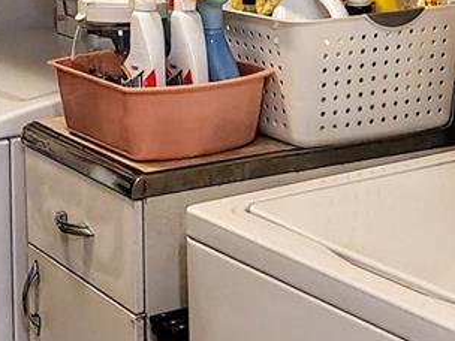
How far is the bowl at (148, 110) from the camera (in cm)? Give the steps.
Opposite edges: (59, 99), (259, 125)
True size ≈ 30.3 cm
Size in pixels = √((259 − 59)² + (125 − 99)²) = 202 px
Focal length ≈ 1240 px
Depth = focal length × true size ÷ size in pixels = 1240 × 30.3 ÷ 202 = 186.0 cm
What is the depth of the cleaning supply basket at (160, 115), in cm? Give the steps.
Opposite edges: (58, 94), (261, 118)
True size ≈ 30.6 cm
Size in pixels = √((261 − 58)² + (118 − 94)²) = 204 px
Depth = focal length × true size ÷ size in pixels = 1240 × 30.6 ÷ 204 = 186.0 cm
